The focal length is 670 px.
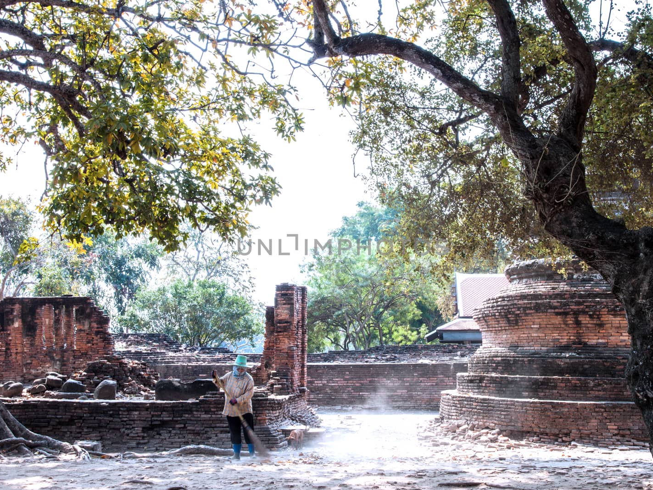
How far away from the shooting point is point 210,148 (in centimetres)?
966

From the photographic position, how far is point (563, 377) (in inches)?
436

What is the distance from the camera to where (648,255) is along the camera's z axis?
516 centimetres

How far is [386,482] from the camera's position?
19.9ft

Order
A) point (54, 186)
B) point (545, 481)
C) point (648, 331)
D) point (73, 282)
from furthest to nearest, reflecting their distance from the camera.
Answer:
point (73, 282) > point (54, 186) > point (545, 481) > point (648, 331)

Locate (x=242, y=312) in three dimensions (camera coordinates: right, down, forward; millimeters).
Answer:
(-3770, 2995, 29951)

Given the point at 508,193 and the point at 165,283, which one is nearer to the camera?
the point at 508,193

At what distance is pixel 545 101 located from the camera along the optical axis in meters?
8.63

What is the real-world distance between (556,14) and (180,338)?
2633 centimetres

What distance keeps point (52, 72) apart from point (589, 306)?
929 cm

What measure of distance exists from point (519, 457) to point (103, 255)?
2931 cm

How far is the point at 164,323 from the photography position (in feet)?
98.1

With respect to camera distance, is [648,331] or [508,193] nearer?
[648,331]

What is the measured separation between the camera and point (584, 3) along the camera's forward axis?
27.9 ft

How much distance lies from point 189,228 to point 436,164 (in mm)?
28540

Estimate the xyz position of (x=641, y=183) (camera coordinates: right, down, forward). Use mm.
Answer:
(4308, -835, 9046)

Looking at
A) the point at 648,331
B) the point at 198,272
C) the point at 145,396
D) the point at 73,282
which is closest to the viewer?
the point at 648,331

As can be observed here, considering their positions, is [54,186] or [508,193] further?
[508,193]

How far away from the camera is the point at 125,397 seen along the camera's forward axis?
1323cm

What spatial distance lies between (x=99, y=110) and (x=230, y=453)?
16.1 ft

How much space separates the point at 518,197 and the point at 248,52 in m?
4.23

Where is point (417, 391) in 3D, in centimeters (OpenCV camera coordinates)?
(262, 418, 1907)

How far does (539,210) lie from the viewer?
19.6ft
